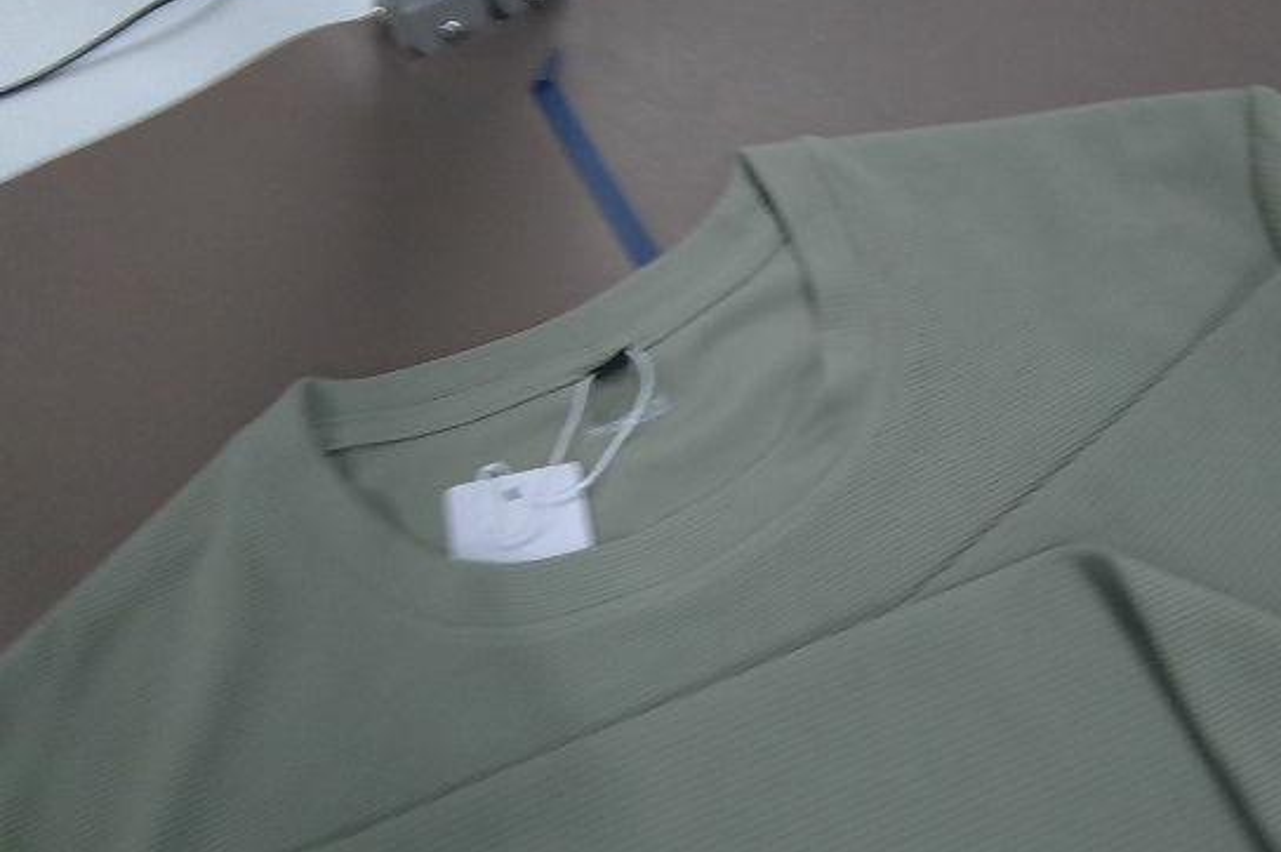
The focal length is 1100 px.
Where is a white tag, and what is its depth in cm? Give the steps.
Location: (500, 523)
Edge pixels: (445, 530), (586, 504)
Apparent size = sqrt((586 - 445)^2 + (530 - 504)^2) = 143 px
True size ≈ 4.2 cm
Depth = focal length * true size / apparent size = 1100 * 4.2 / 143 = 32.3 cm
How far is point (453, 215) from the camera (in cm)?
36.9
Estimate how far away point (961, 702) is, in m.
0.300
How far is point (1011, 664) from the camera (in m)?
0.304
